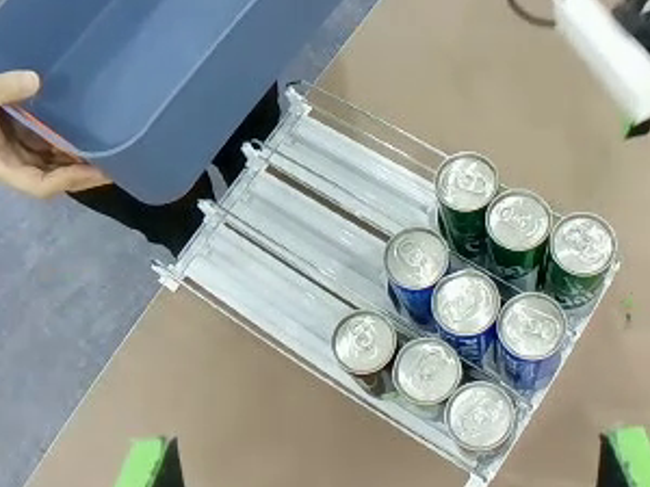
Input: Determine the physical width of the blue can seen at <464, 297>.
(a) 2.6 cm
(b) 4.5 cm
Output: (b) 4.5 cm
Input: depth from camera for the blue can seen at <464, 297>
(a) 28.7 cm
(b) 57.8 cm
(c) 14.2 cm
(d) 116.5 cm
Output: (b) 57.8 cm
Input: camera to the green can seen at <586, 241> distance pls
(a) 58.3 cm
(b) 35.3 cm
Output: (a) 58.3 cm
